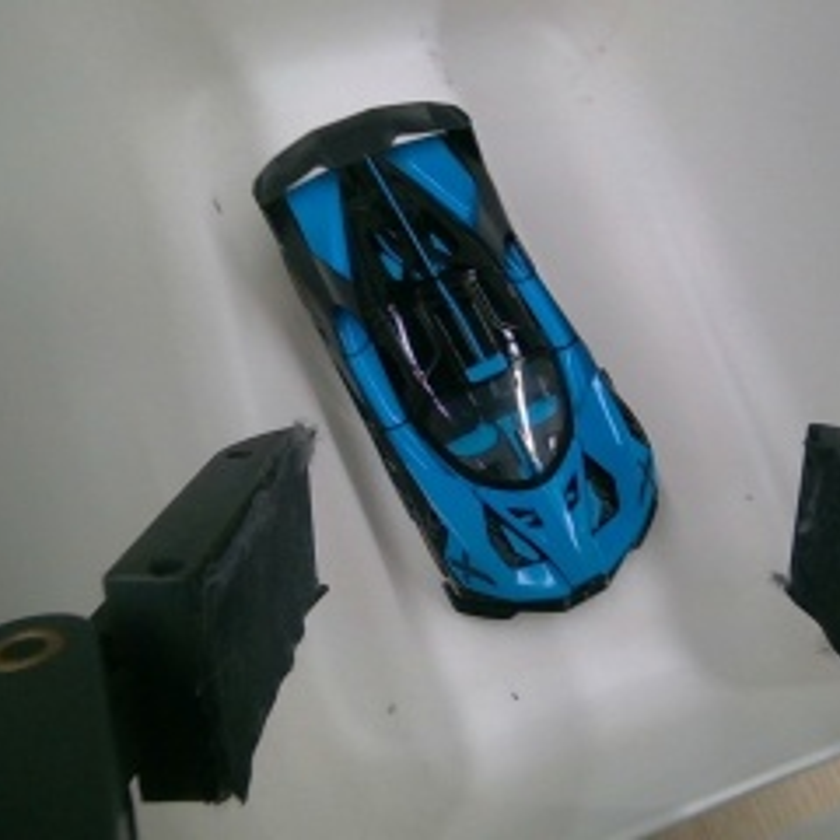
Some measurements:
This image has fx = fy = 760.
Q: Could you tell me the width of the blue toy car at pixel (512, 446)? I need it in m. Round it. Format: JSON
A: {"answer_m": 0.06}
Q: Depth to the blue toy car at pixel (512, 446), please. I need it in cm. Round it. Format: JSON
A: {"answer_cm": 20}
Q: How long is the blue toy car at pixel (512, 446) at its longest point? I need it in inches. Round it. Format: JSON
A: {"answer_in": 6}
